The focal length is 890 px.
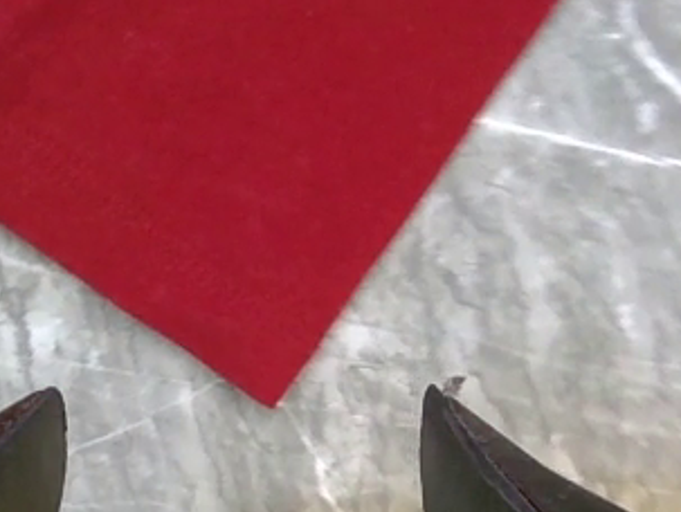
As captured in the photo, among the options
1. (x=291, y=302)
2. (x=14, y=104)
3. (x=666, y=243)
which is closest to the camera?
(x=14, y=104)

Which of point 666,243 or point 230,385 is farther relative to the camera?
point 666,243

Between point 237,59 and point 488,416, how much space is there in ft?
0.414

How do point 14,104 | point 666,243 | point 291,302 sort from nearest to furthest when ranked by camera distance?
point 14,104 → point 291,302 → point 666,243

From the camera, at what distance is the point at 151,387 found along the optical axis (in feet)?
0.800

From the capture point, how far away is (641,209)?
269 mm

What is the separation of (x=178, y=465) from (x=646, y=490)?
0.144m

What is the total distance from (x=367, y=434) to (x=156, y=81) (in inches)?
4.56

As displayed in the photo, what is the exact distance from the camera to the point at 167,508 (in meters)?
0.247

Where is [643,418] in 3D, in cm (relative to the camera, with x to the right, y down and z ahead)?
(9.2, 5.0, 27.5)

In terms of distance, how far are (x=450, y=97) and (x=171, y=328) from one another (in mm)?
100

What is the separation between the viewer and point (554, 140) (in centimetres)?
26.2

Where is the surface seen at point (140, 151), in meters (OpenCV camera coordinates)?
(-0.053, -0.028, 0.233)

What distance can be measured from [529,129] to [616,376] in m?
0.079

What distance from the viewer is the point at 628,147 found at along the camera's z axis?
0.267 meters

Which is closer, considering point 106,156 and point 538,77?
point 106,156

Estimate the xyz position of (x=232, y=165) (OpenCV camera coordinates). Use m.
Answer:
(-0.029, -0.024, 0.239)

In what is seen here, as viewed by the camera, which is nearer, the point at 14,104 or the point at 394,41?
the point at 14,104

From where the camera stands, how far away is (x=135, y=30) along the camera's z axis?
0.230 meters

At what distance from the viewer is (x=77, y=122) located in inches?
8.98

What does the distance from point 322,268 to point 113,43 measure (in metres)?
0.082

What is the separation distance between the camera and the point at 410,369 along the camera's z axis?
10.18 inches

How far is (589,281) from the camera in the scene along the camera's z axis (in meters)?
0.268
